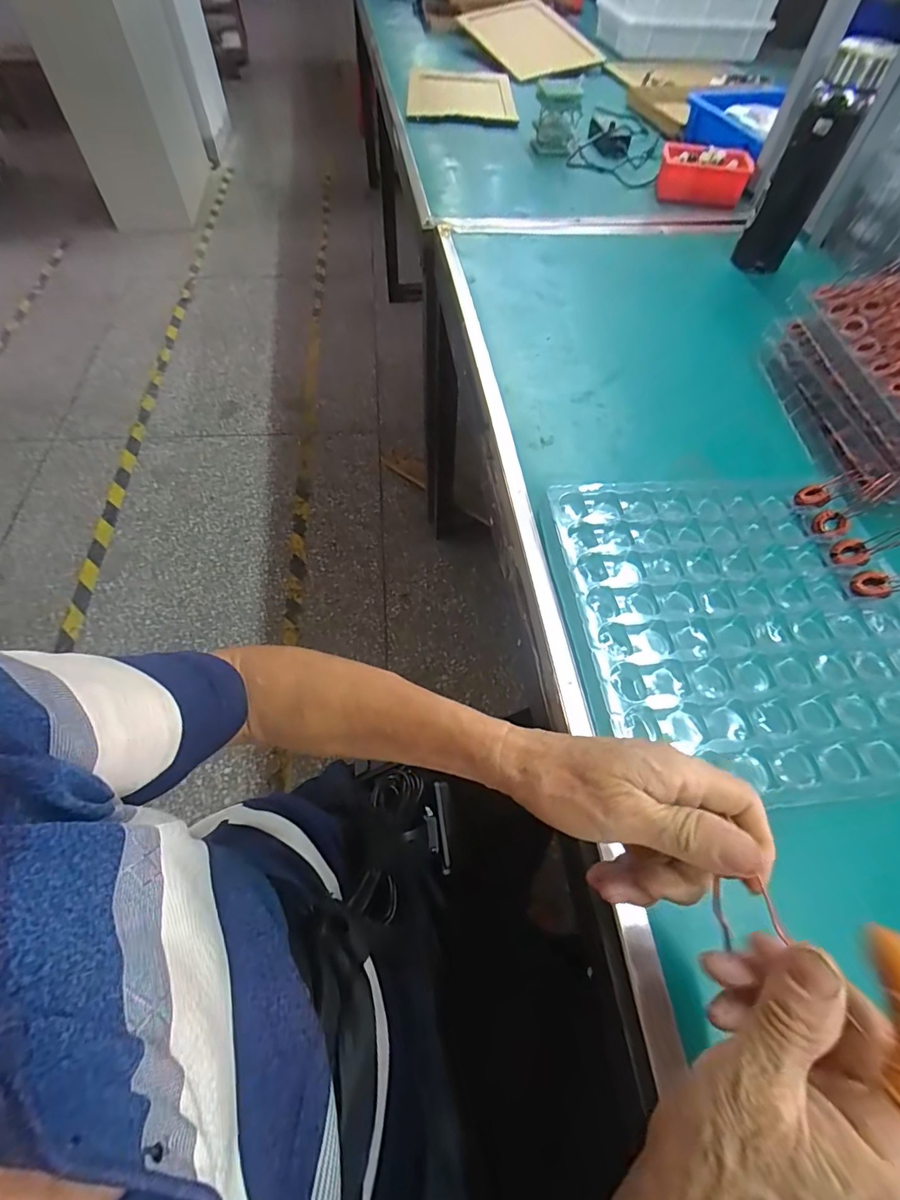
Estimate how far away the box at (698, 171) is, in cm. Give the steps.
Endpoints: (657, 170), (748, 181)
Real span ≈ 16.7 cm
Span in pixels = √((748 - 657)² + (181 - 170)²) = 92 px
Focal length ≈ 470 px
Distance = focal length · real span / span in pixels = 470 · 16.7 / 92 = 85.3 cm
